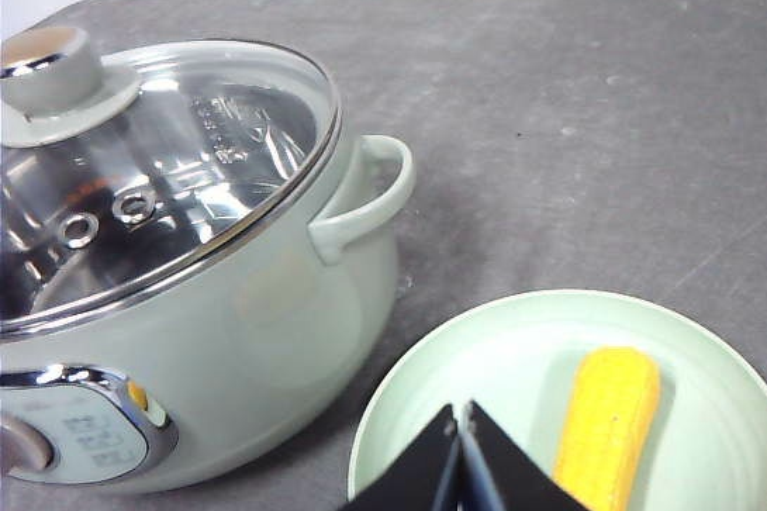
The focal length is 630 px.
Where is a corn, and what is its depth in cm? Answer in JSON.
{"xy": [608, 432], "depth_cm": 27.3}
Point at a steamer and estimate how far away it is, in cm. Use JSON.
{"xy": [241, 327], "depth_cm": 26.3}
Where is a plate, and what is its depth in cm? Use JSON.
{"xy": [704, 469], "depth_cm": 29.2}
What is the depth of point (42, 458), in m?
0.257
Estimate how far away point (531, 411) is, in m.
0.327
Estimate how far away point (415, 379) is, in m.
0.337
